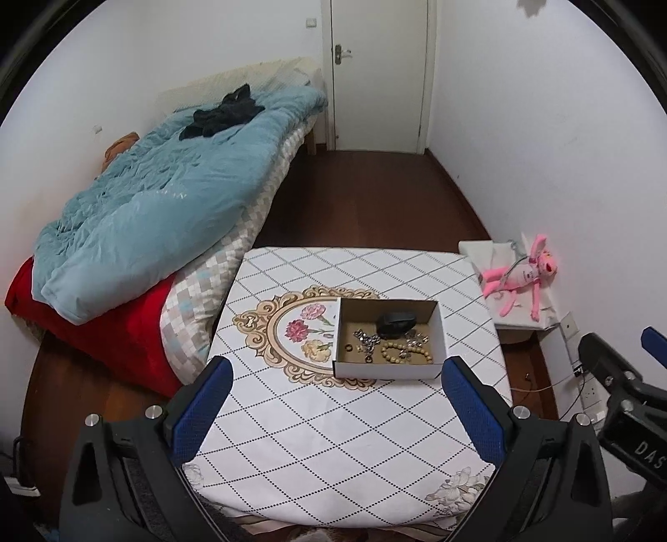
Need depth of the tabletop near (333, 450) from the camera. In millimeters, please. 329 millimeters
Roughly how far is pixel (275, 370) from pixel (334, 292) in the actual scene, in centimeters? 20.0 centimeters
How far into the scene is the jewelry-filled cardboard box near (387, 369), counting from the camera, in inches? 14.3 inches
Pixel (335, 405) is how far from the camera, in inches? 14.9 inches
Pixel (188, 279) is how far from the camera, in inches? 20.2 inches
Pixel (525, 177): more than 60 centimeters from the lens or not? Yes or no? Yes
